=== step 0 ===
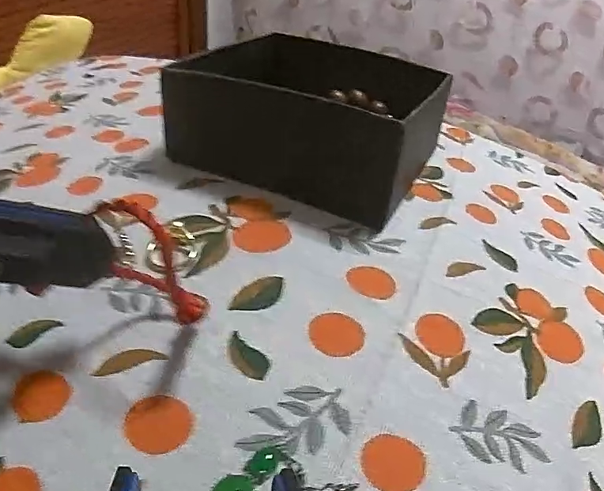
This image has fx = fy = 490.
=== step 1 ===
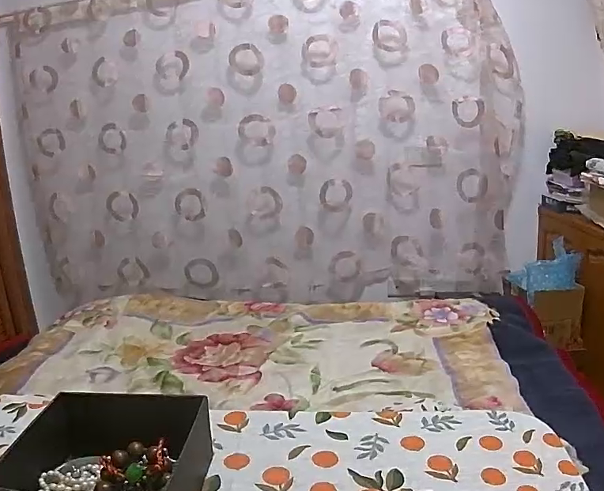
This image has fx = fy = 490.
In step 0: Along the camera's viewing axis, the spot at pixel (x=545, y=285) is 9 in out.
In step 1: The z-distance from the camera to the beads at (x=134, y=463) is 12 in.
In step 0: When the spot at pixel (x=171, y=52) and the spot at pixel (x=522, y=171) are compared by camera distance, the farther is the spot at pixel (x=171, y=52).
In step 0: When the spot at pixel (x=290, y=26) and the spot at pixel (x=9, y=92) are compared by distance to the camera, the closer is the spot at pixel (x=9, y=92).
